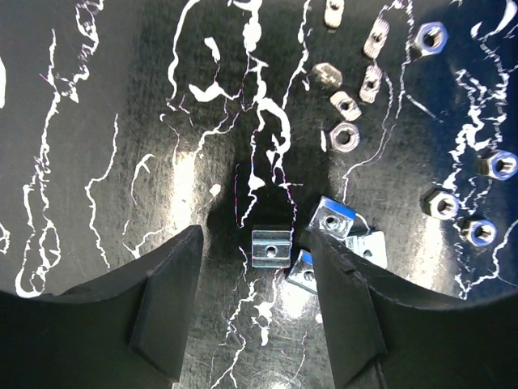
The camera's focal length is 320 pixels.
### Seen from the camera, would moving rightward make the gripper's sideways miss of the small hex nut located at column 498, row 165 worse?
no

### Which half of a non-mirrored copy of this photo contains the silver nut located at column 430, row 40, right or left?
right

